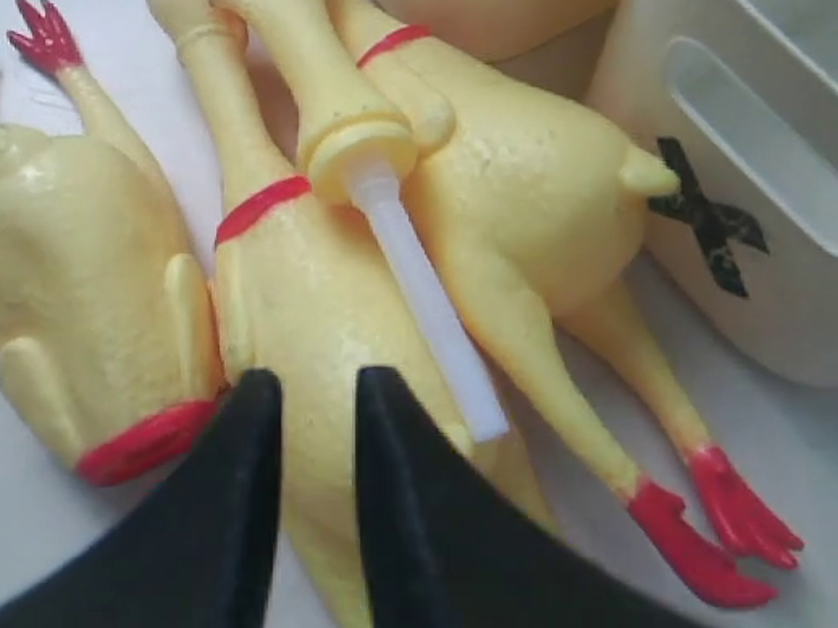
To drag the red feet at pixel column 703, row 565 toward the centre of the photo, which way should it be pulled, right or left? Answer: Left.
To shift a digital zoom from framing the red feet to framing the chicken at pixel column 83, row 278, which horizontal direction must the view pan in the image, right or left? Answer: Left.
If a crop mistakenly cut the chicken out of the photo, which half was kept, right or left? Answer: Right.
